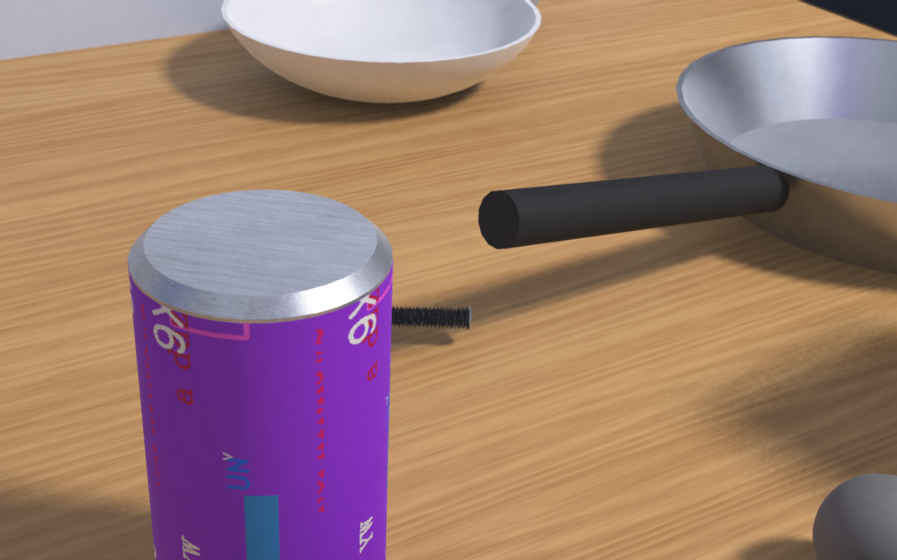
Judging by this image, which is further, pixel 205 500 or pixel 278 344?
pixel 205 500

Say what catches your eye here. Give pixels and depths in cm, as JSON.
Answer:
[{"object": "bowl", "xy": [383, 41], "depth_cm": 81.6}]

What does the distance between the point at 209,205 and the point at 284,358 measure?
0.057 metres

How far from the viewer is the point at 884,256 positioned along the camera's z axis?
56.6 centimetres

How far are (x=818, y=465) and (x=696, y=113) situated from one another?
10.48 inches

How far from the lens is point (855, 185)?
25.57 inches

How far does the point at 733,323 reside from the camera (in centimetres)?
52.9

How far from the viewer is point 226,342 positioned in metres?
0.291

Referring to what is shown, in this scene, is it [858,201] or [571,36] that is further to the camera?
[571,36]

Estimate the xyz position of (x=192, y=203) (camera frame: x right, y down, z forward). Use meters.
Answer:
(-0.068, -0.020, 0.330)

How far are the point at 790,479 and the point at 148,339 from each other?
0.240 m

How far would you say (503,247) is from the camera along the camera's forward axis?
45.8cm

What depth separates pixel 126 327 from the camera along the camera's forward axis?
1.657 ft

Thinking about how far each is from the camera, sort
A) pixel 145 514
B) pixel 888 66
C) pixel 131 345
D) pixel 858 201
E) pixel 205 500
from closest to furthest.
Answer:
pixel 205 500
pixel 145 514
pixel 131 345
pixel 858 201
pixel 888 66

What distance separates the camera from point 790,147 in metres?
0.692

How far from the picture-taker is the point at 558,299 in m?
0.540

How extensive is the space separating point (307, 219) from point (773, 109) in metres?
0.464

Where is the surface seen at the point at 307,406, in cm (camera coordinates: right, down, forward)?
(-3.4, 3.1, 30.3)
